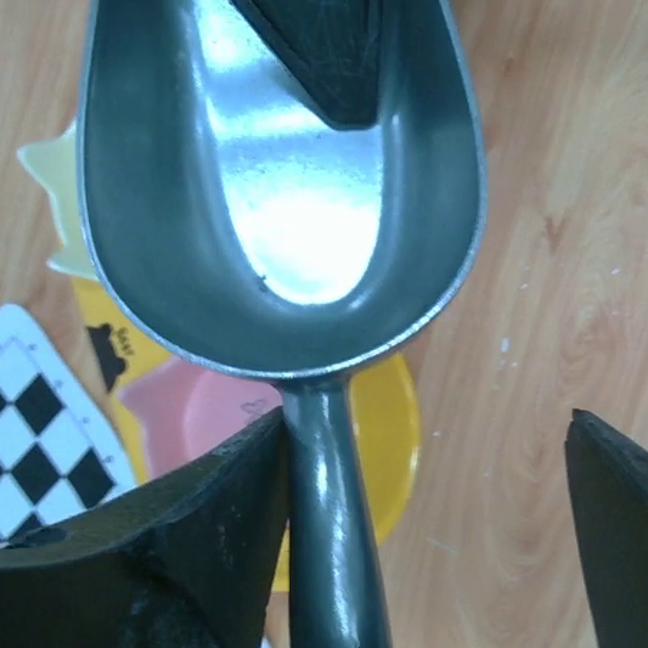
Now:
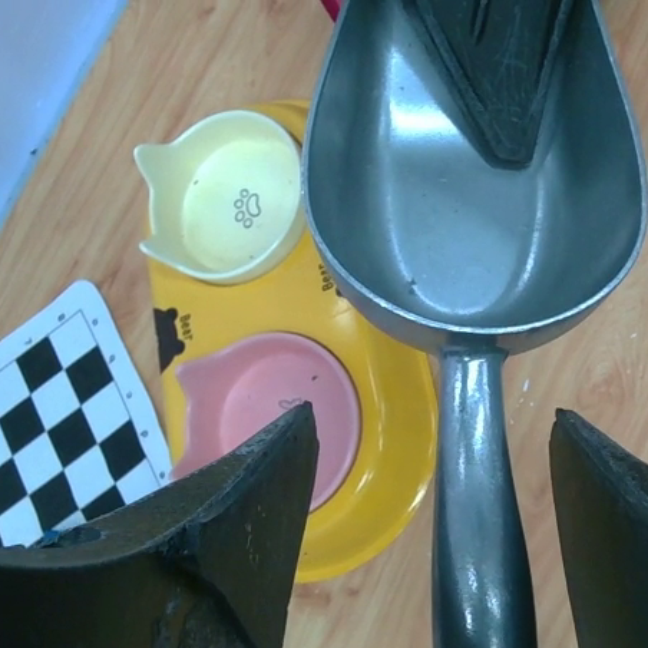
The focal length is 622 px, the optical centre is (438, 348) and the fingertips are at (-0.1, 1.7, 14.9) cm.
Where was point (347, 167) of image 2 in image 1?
[158, 160]
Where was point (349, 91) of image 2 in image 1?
[140, 83]
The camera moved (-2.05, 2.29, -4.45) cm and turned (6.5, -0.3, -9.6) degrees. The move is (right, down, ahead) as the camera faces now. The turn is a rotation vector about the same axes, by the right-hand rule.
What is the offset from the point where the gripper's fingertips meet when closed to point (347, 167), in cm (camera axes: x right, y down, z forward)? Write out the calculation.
Match in image 1: (158, 160)
Lens distortion: small
With the camera's turn undone = (158, 160) rotated by (-6.5, 0.3, 9.6) degrees = (199, 193)
Disparity in x = 199 - 347 = -148 px
Pixels from centre = 199 - 438 = -239 px
Depth = (focal length * move right - pixels from centre * move ahead) / disparity = (622 * (-2.05) - (-239) * (-4.45)) / (-148) = (-1275.1 - 1063.55) / (-148) = -2338.65 / (-148) = 15.8 cm
Right of the camera = (x - centre x) * depth / focal length = (347 - 438) * 15.8 / 622 = -2.3 cm
Down from the camera = (y - centre y) * depth / focal length = (167 - 348) * 15.8 / 622 = -4.6 cm
Offset = (right, down, depth) - fingertips = (-2.3, -4.6, 15.8) - (-0.1, 1.7, 14.9) = (-2.2, -6.3, 0.9) cm
Between the fingers? no
